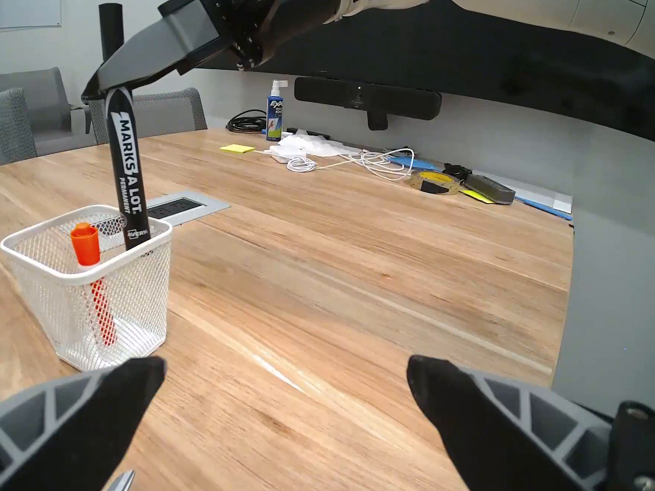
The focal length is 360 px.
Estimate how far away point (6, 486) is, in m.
0.05
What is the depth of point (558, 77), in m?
0.74
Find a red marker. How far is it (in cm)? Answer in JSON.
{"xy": [84, 235], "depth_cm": 23.8}
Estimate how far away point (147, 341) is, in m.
0.29
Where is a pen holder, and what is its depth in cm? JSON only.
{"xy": [71, 297], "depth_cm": 21.3}
